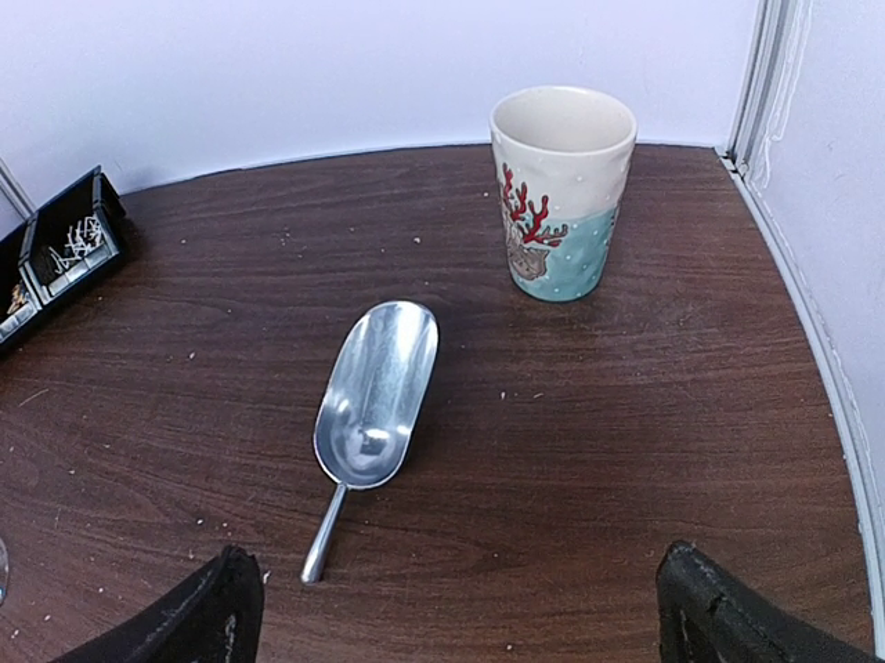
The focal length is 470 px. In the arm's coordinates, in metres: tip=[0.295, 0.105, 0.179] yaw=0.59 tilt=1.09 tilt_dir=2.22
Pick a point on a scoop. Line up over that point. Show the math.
Scoop: at (369, 406)
Where the gripper would land: (494, 619)
Offset right in the image ≈ -0.067 m
Offset up in the image ≈ 0.123 m
Image right, in the arm's axes = (cos(yaw), sin(yaw)) = (cos(0.59), sin(0.59)) = (0.831, 0.556)
Image up, in the arm's axes = (-sin(yaw), cos(yaw)) = (-0.556, 0.831)
Move = offset right × image right + offset up × image up = -0.067 × (0.831, 0.556) + 0.123 × (-0.556, 0.831) = (-0.124, 0.065) m
Goal = tip + move = (0.295, 0.105) + (-0.124, 0.065) = (0.171, 0.170) m
Distance to move = √((-0.124)² + 0.065²) = 0.140 m
Already lined up (within 0.02 m)? 0.140 ≥ 0.02, so no
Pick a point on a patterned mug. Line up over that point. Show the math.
Patterned mug: at (563, 221)
Where the gripper would land: (494, 619)
Offset right in the image ≈ 0.060 m
Offset up in the image ≈ 0.211 m
Image right, in the arm's axes = (cos(yaw), sin(yaw)) = (cos(0.59), sin(0.59)) = (0.831, 0.556)
Image up, in the arm's axes = (-sin(yaw), cos(yaw)) = (-0.556, 0.831)
Move = offset right × image right + offset up × image up = 0.060 × (0.831, 0.556) + 0.211 × (-0.556, 0.831) = (-0.067, 0.209) m
Goal = tip + move = (0.295, 0.105) + (-0.067, 0.209) = (0.228, 0.314) m
Distance to move = √((-0.067)² + 0.209²) = 0.219 m
Already lined up (within 0.02 m)? 0.219 ≥ 0.02, so no
